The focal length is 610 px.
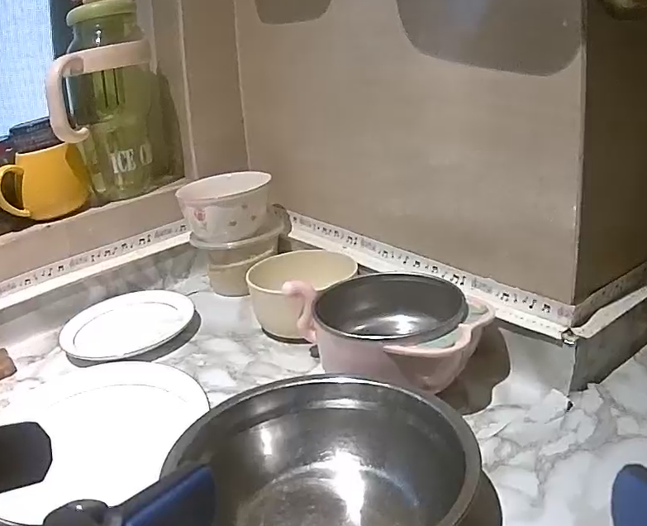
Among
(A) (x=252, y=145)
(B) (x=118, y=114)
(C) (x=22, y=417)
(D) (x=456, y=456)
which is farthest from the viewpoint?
(A) (x=252, y=145)

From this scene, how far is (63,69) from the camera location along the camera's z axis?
612mm

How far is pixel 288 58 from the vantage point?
2.173 ft

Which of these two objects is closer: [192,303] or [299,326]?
[299,326]

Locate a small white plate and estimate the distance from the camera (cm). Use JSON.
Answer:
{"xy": [126, 324], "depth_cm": 67.5}

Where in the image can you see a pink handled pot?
(390, 331)

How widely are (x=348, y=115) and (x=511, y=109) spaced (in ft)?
0.67

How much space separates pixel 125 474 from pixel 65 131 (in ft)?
1.32

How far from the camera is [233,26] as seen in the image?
73.5cm

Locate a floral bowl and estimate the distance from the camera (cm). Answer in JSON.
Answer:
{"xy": [224, 208], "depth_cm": 66.1}

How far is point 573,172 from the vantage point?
413 millimetres

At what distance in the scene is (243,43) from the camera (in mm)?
733

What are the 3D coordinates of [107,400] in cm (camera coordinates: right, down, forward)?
(-19.2, 11.5, 50.5)

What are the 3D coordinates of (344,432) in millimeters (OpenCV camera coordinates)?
(13, 117, 418)

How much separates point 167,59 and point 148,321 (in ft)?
1.07

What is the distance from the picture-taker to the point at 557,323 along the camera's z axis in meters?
0.46

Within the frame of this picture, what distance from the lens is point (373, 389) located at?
0.41 metres

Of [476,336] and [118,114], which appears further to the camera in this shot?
[118,114]

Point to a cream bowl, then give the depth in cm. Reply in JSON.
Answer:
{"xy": [275, 311], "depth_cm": 57.1}

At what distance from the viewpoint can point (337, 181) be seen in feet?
2.15

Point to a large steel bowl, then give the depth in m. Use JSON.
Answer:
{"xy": [323, 471], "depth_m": 0.410}

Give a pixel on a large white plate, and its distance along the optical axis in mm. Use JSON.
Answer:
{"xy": [99, 423], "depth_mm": 473}
